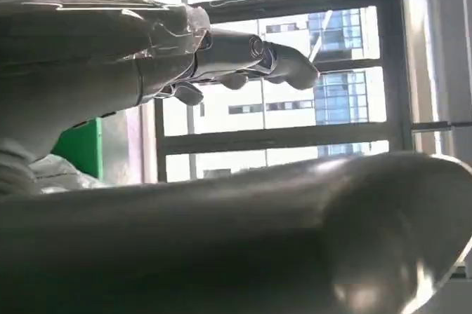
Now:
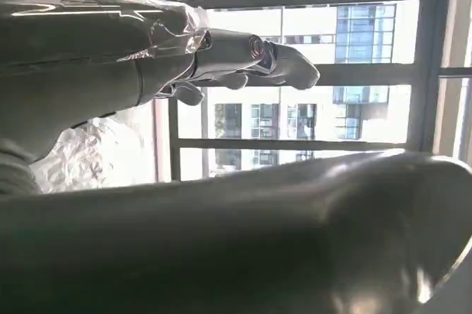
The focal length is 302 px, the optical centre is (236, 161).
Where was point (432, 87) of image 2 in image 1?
[408, 142]
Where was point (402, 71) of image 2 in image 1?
[378, 128]
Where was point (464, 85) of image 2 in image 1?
[437, 138]
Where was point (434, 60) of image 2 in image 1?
[405, 117]
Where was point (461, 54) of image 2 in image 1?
[429, 110]
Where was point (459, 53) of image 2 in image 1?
[427, 110]
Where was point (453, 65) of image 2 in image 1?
[423, 120]
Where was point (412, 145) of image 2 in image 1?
hidden
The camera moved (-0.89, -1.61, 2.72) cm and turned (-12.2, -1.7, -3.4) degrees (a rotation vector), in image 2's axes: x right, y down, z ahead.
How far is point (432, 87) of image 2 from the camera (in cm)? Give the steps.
Same point in image 1: (408, 142)
Lens distortion: small
Corrected for the turn = (408, 142) rotated by (12.2, 1.7, 3.4) degrees = (429, 86)
Disparity in x = 429 − 432 = -3 px, too small to triangulate
Depth ≈ 229.7 cm
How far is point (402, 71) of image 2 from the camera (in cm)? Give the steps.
Same point in image 1: (378, 128)
Lens distortion: small
Corrected for the turn = (378, 128) rotated by (12.2, 1.7, 3.4) degrees = (400, 69)
Disparity in x = 400 − 402 = -2 px, too small to triangulate
Depth ≈ 233.1 cm
